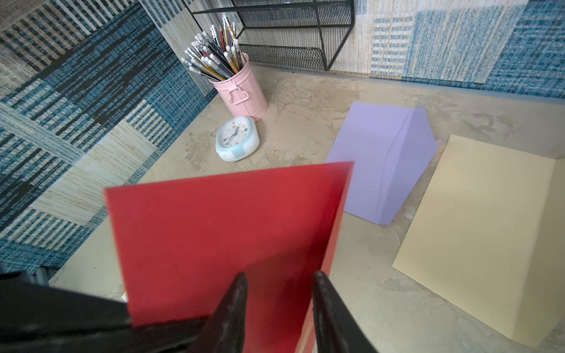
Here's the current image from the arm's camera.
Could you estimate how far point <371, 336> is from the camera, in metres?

0.228

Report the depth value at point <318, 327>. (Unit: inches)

3.4

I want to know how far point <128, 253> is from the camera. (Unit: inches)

2.7

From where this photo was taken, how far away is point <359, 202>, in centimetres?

30.8

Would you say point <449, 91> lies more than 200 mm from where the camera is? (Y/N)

Y.

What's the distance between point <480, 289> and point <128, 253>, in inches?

12.9

